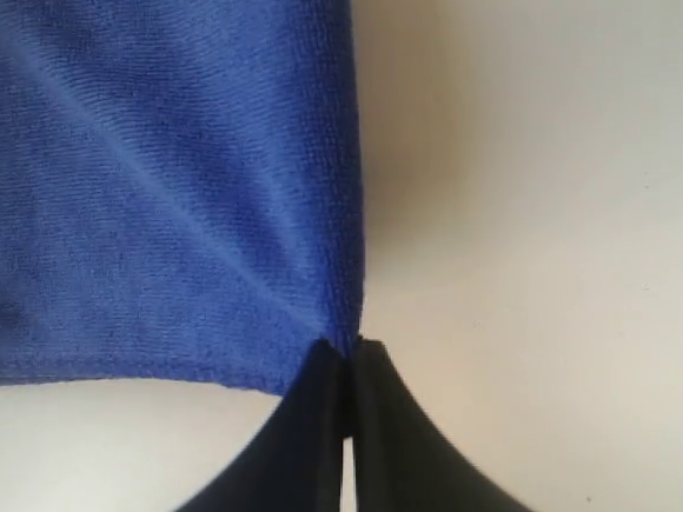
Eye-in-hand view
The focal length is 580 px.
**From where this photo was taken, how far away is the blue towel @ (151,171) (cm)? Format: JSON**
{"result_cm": 15.9}

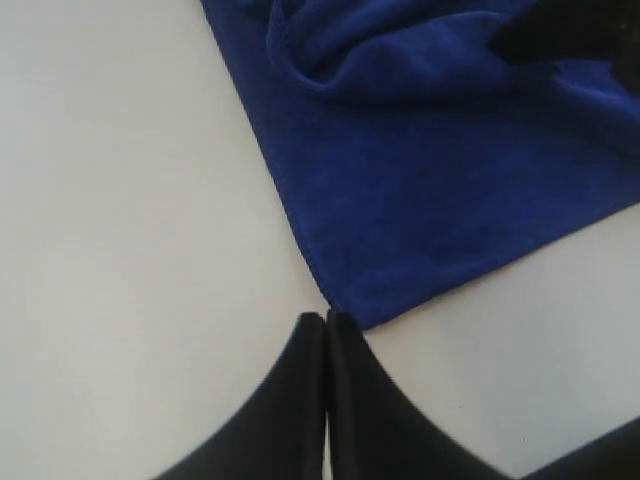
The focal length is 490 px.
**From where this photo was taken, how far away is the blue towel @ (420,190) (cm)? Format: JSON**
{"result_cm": 31.2}

